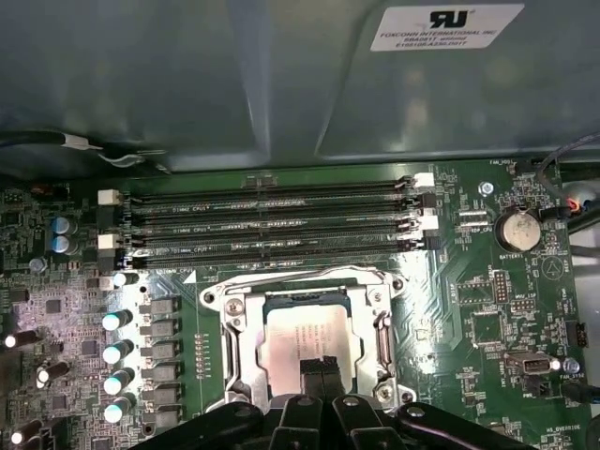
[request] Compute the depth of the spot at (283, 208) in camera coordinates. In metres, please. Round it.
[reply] 0.19 metres
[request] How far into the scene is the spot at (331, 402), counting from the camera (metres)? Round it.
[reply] 0.12 metres
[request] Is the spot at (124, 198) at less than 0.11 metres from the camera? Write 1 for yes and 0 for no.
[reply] 0
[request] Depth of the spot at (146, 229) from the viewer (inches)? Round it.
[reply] 7 inches
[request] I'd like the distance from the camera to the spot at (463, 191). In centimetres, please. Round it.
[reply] 20 centimetres
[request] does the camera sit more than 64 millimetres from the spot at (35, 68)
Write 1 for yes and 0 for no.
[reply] 1
